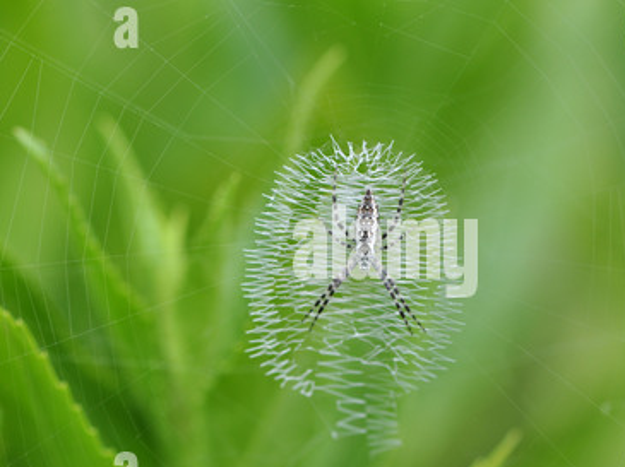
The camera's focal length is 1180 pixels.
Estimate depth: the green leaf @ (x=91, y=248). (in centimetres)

9.5 cm.

